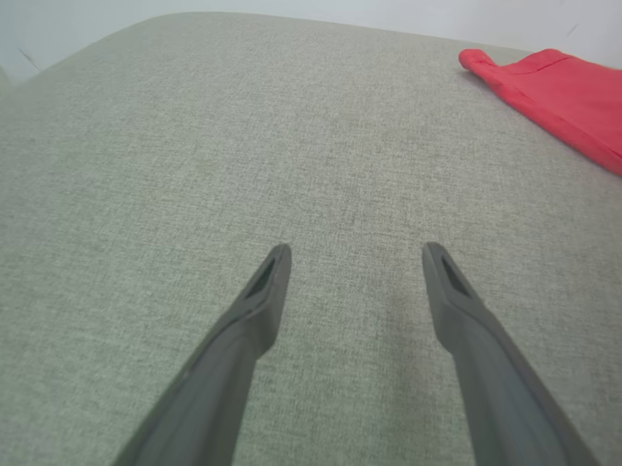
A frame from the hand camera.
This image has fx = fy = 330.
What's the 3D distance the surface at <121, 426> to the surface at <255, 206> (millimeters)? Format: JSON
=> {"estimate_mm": 106}
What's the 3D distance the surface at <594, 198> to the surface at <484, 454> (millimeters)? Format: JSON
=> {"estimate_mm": 177}
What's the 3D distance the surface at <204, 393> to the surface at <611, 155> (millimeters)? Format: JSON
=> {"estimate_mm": 241}
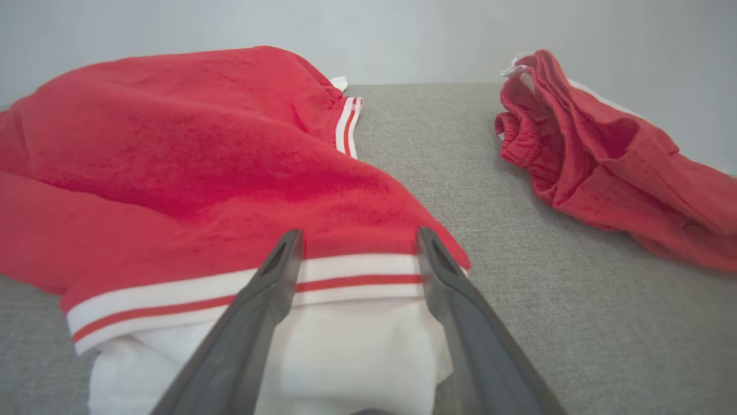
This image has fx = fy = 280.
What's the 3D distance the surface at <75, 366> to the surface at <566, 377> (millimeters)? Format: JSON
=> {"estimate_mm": 194}
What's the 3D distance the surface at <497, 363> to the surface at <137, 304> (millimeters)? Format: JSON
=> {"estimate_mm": 128}
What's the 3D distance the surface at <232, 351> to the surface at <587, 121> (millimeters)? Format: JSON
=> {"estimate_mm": 187}
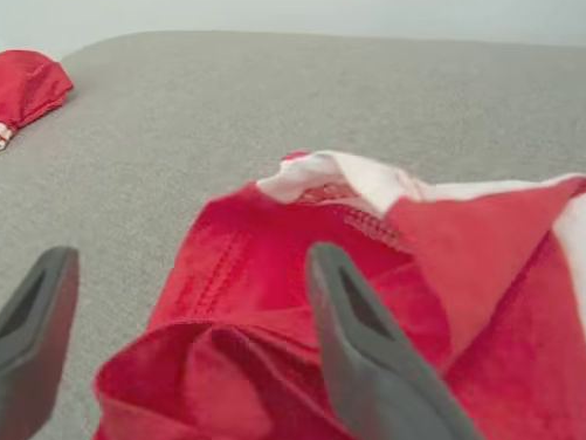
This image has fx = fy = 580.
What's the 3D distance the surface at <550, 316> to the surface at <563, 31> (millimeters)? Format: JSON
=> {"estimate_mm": 435}
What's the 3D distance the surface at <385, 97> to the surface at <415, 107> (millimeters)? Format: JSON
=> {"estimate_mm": 22}
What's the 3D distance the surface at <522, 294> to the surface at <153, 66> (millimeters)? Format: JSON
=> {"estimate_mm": 365}
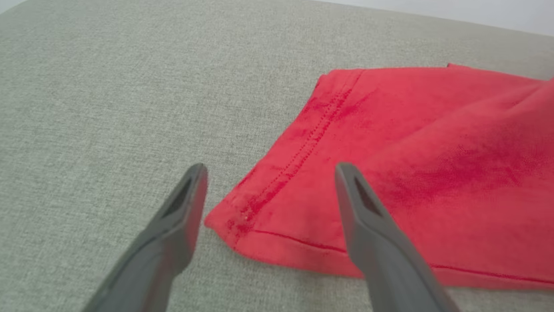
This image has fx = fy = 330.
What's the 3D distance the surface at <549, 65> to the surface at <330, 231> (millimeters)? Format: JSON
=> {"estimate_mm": 290}
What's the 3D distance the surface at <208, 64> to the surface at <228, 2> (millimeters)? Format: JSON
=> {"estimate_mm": 131}
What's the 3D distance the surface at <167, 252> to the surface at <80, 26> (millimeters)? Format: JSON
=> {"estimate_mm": 279}
